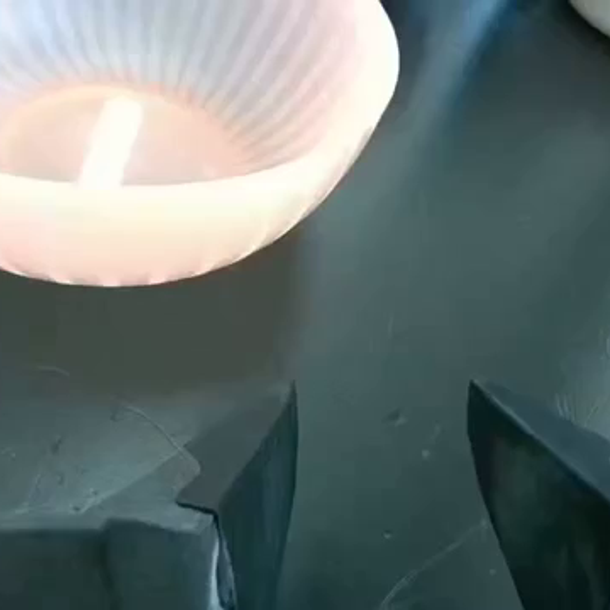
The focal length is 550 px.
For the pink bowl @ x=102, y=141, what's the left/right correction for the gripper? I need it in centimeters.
9.5cm to the left.
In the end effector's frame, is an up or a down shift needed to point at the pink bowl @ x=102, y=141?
Up.
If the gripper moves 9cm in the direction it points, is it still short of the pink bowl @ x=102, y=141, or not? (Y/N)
Y.
